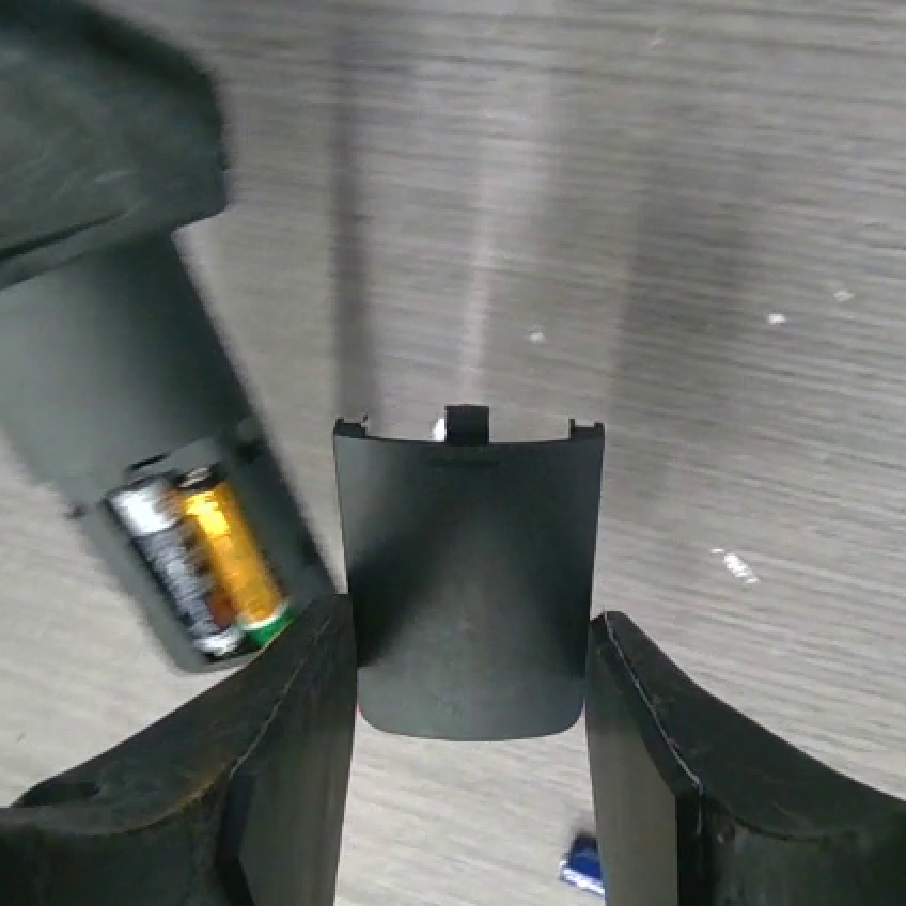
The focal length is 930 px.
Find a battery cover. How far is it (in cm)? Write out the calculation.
Pixel: (469, 567)
Edges: (347, 573), (592, 573)
Size in the image = 592 - 347 = 245 px
Actual size ≈ 3.7 cm
Depth = focal length · actual size / size in the image = 930 · 3.7 / 245 = 14.0 cm
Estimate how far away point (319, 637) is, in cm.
12.1
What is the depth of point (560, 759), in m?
0.23
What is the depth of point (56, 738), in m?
0.29
